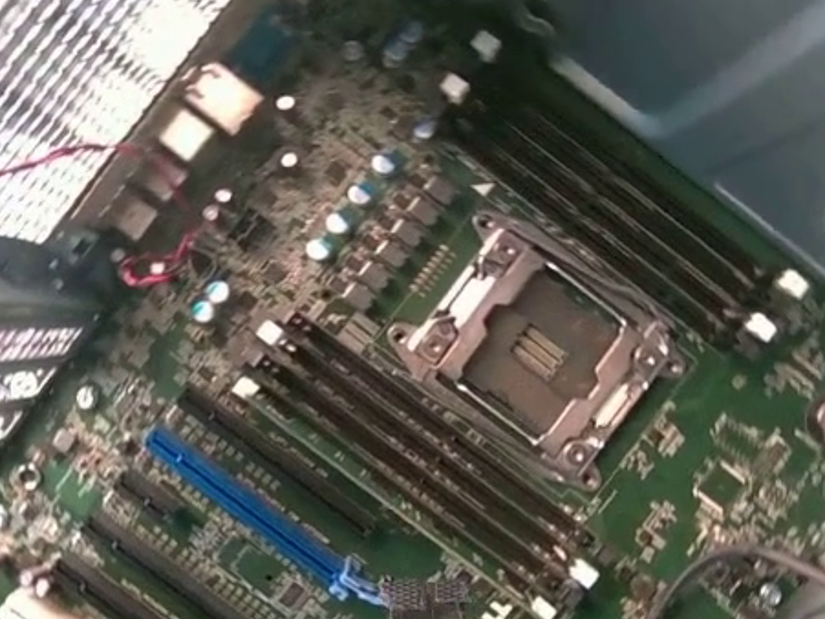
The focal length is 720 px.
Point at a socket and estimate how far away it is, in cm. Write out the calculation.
Location: (531, 347)
Endpoints: (456, 283), (629, 412)
Size in the image = sqrt((629 - 456)^2 + (412 - 283)^2) = 216 px
True size ≈ 8.4 cm
Distance = focal length * true size / size in the image = 720 * 8.4 / 216 = 28.0 cm
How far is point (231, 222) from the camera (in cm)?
28.2
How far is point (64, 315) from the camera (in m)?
0.25
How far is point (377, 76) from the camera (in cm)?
28.4
